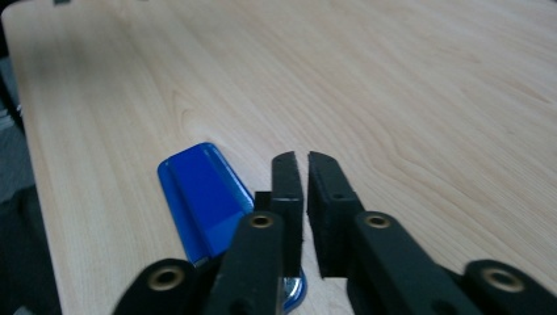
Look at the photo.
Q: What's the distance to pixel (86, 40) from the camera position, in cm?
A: I'd estimate 32.8 cm.
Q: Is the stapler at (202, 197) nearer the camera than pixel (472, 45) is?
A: yes
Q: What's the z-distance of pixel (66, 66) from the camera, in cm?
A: It's roughly 30.0 cm from the lens.
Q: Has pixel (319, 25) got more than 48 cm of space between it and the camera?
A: no
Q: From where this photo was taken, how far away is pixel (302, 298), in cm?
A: Approximately 16.9 cm.
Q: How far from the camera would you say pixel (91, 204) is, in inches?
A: The depth is 8.2 in.
